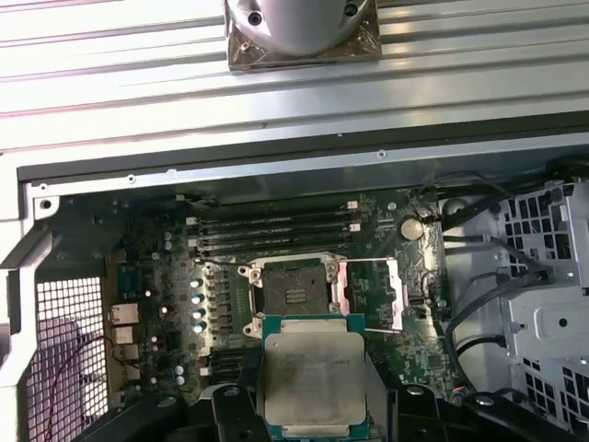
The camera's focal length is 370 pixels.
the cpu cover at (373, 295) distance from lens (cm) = 34
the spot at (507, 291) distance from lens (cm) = 27
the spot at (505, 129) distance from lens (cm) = 20
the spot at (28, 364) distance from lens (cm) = 21
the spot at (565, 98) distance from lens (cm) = 37
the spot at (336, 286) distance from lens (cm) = 33
